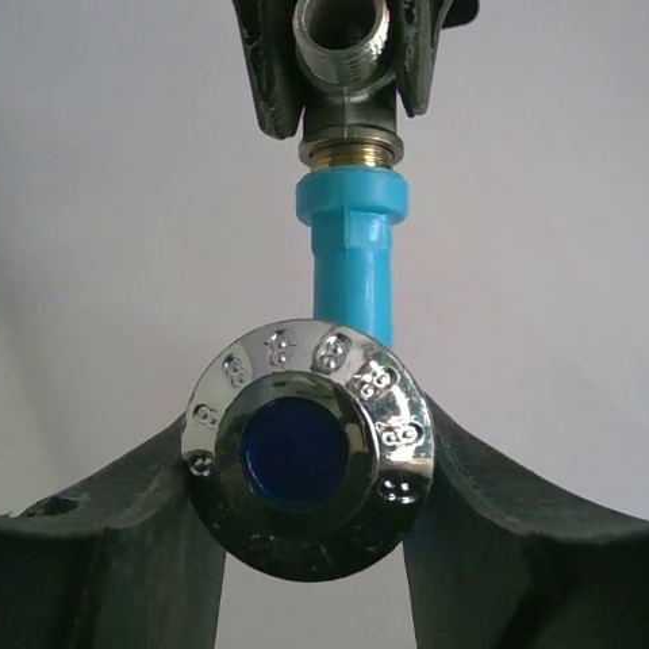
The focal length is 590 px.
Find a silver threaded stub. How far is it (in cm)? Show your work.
Position in the image: (340, 26)
Edge pixels: (296, 43), (384, 43)
Size in pixels = 384 - 296 = 88 px
True size ≈ 1.9 cm
Depth = focal length * true size / size in pixels = 590 * 1.9 / 88 = 12.7 cm
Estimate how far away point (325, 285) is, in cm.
14.0
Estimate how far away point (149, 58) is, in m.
0.72
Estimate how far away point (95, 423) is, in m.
0.72
